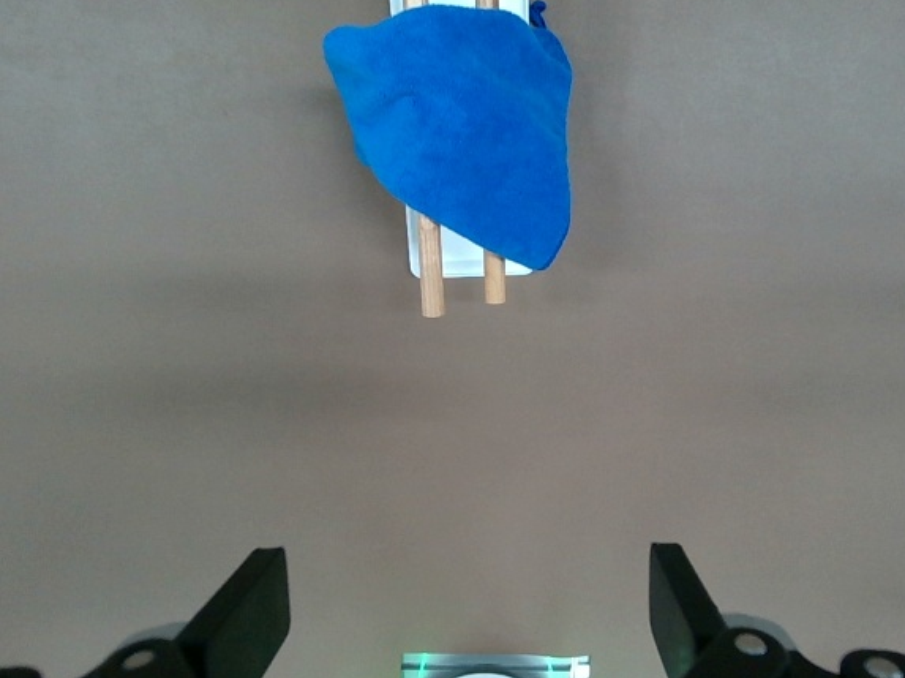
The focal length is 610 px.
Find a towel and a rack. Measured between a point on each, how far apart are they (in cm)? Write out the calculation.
Towel: pixel (466, 127), depth: about 36.2 cm
Rack: pixel (430, 278), depth: about 39.8 cm
Offset in the image plane: about 9.1 cm
Depth offset = 39.8 - 36.2 = 3.6 cm
Straight-line distance = sqrt(offset in the image plane^2 + depth offset^2) = sqrt(9.1^2 + 3.6^2) = 9.8 cm
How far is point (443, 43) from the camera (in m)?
0.344
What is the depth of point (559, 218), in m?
0.400
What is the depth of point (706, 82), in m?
0.491
